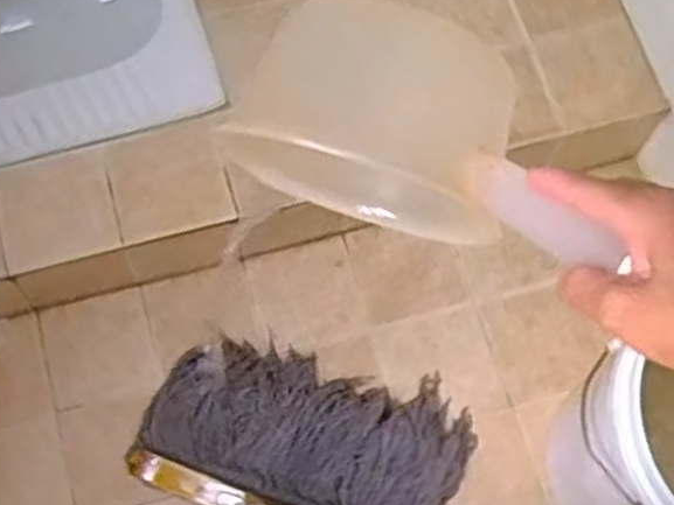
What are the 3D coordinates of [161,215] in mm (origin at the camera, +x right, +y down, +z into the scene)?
(-229, -49, 1151)

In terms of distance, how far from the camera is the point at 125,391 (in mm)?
1183

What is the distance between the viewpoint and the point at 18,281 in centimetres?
113.3

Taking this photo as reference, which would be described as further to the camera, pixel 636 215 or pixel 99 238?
pixel 99 238

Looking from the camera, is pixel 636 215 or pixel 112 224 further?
pixel 112 224

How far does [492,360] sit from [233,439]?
378 millimetres

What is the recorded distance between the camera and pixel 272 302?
1249 mm

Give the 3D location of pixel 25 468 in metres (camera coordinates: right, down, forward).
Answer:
(-0.413, 0.286, 1.145)

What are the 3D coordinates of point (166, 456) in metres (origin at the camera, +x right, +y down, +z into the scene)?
(-0.223, 0.267, 1.144)

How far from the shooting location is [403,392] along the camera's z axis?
1.214 m

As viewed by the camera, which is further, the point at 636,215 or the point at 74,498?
the point at 74,498

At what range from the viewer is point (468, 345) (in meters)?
1.267

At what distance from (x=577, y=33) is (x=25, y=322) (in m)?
0.851

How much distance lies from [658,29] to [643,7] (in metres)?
0.042

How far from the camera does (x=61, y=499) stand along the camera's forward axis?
115.0 centimetres

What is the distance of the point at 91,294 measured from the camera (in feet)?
3.837

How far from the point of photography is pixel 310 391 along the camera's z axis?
46.95 inches

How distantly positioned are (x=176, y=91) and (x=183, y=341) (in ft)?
1.109

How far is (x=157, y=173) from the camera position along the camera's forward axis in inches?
45.03

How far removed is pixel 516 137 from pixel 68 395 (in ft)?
2.250

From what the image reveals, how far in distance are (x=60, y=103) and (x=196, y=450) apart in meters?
0.498
